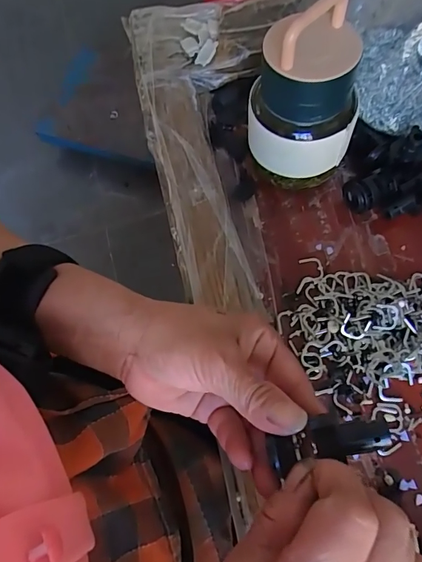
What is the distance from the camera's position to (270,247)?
33.3 centimetres

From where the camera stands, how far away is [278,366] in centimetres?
21.7

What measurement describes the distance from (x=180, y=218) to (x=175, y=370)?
6.01 inches

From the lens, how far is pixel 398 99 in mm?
329

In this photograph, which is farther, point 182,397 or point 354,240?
point 354,240

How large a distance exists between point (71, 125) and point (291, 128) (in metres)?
1.223

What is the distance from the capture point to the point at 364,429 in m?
0.186

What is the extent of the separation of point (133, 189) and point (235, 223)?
0.922 meters

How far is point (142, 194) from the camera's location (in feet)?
3.871

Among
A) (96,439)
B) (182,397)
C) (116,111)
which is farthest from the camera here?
(116,111)

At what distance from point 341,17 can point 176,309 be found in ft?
0.676

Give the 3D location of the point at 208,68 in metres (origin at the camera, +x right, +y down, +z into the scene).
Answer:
(-0.002, -0.190, 0.374)

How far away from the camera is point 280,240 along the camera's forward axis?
0.334 metres

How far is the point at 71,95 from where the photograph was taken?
1.351 m

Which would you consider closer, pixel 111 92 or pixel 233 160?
pixel 233 160

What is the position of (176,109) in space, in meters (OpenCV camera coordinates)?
(-0.030, -0.148, 0.361)

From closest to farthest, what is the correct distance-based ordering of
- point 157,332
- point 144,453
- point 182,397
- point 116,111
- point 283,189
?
point 157,332
point 182,397
point 144,453
point 283,189
point 116,111

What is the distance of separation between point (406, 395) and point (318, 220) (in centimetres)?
14.4

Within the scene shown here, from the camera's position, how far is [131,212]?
1212mm

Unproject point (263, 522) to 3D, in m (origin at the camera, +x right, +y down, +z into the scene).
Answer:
(0.021, 0.097, 0.171)

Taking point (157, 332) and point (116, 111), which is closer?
point (157, 332)

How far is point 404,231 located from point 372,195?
4.2 cm

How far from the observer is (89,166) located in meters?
1.270
